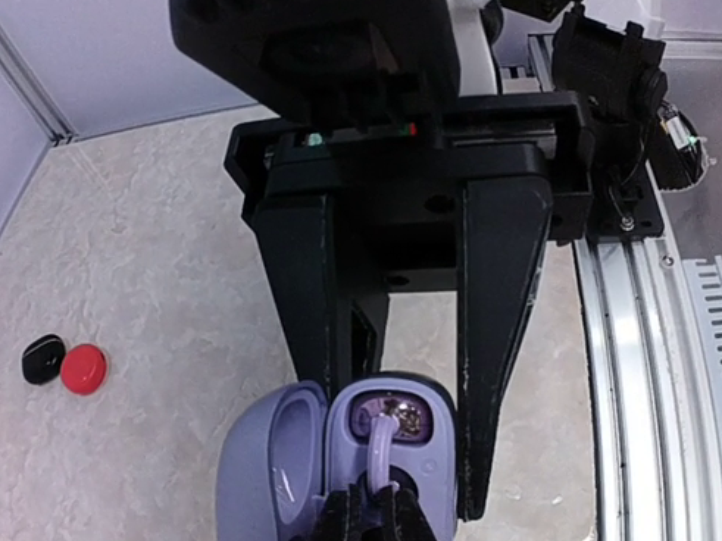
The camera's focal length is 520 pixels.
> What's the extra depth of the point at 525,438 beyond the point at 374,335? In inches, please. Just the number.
7.0
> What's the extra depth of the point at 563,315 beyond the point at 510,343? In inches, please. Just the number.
10.4
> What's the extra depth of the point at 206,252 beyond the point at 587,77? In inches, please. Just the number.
6.0
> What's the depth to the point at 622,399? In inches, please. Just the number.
12.8
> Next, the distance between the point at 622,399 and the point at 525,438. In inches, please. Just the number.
3.0
